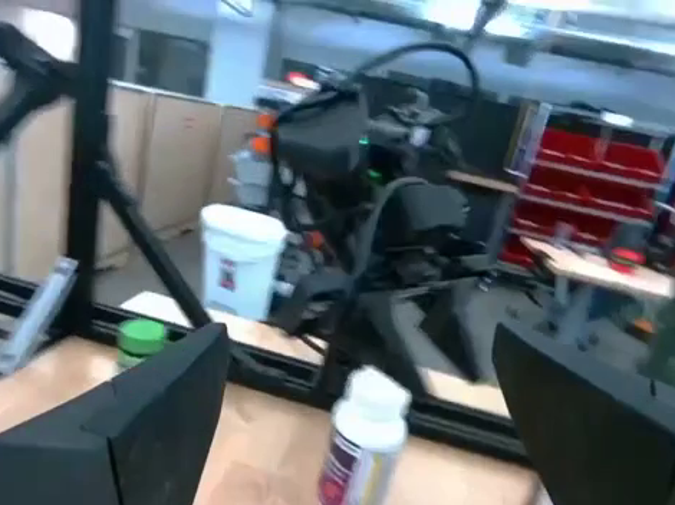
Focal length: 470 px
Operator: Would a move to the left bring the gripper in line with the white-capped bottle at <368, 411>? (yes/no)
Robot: no
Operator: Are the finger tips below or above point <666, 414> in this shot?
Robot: above
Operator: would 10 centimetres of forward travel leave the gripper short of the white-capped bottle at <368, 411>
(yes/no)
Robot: yes
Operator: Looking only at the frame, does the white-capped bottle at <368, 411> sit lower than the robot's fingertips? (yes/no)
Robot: yes
